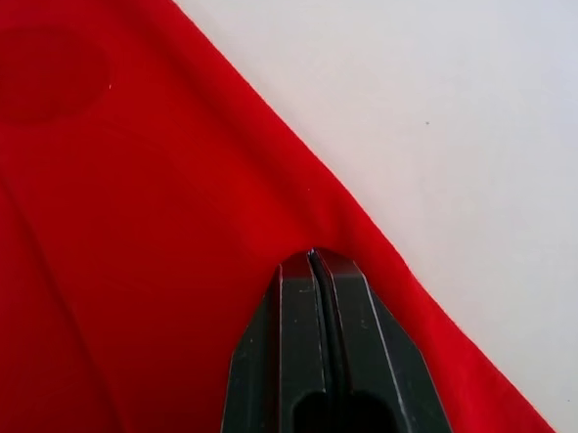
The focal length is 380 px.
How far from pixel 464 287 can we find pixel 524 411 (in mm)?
30

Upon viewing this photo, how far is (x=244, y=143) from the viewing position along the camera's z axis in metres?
0.11

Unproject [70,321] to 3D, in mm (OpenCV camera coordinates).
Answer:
(-50, 24, 87)

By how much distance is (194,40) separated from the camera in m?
0.12

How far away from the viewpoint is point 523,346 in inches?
3.60

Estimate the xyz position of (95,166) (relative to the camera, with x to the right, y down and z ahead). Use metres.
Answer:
(-0.052, -0.014, 0.103)

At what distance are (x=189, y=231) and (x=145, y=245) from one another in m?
0.01

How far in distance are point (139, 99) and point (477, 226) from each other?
10.6cm

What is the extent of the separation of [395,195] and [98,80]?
9.4 centimetres

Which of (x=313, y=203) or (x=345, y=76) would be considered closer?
(x=313, y=203)

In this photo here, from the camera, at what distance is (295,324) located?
0.212ft

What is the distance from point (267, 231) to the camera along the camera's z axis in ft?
0.33

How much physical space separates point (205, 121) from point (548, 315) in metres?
0.11

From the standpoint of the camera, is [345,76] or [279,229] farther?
[345,76]

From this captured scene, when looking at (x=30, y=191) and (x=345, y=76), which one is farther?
(x=345, y=76)

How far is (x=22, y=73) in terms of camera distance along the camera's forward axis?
111 millimetres

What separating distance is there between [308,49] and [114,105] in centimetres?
7.4

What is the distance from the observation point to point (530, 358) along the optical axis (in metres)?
0.09

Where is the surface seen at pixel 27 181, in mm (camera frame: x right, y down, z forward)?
(-68, -9, 99)

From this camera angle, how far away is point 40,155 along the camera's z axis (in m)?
0.10

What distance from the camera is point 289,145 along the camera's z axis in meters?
0.11
